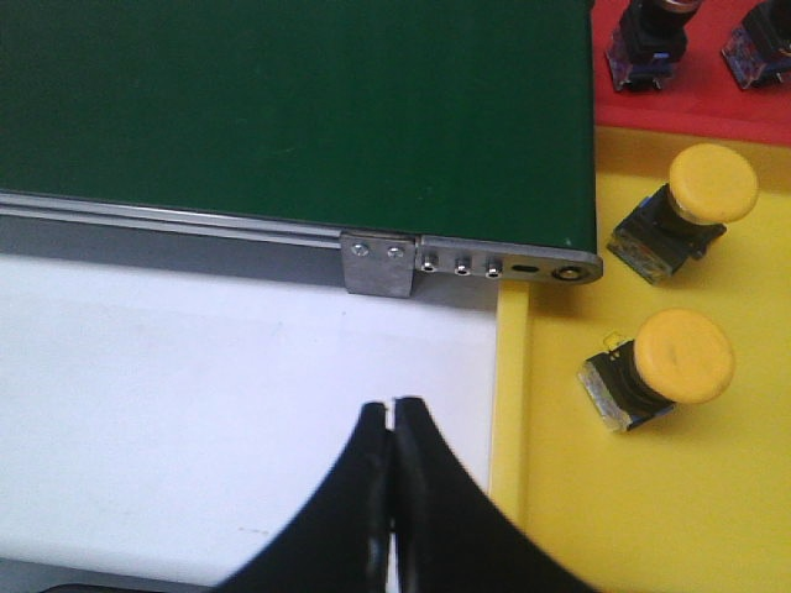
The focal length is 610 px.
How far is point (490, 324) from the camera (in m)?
0.321
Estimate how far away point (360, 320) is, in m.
0.319
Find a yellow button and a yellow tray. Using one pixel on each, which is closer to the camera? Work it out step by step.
Yellow button: at (685, 361), depth: about 23.6 cm
Yellow tray: at (671, 505), depth: about 28.7 cm
Compare the depths: 23.6 < 28.7
Closer: yellow button
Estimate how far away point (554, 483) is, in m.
0.291
